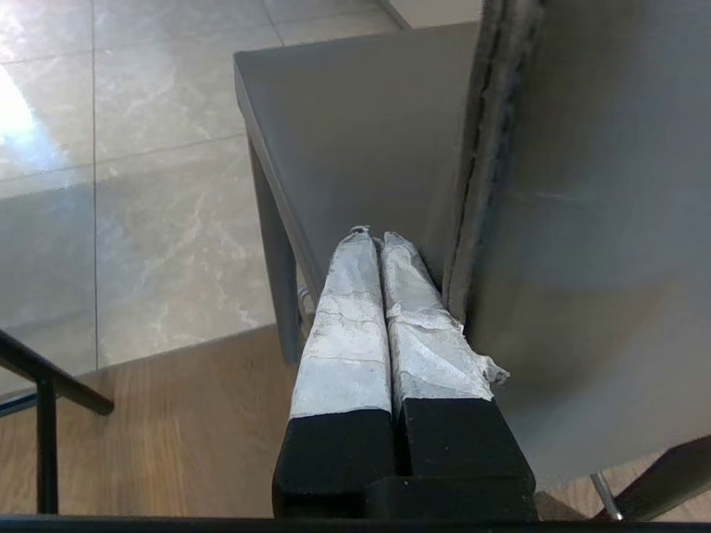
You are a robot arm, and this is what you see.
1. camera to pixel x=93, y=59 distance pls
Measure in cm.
146.0 centimeters
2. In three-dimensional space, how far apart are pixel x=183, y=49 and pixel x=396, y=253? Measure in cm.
165.8 centimeters
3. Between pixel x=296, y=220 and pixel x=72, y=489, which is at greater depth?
pixel x=72, y=489
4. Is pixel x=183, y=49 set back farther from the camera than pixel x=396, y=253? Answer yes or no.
yes
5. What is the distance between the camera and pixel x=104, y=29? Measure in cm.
157.8 centimeters
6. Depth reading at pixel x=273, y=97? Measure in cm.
38.8 centimeters
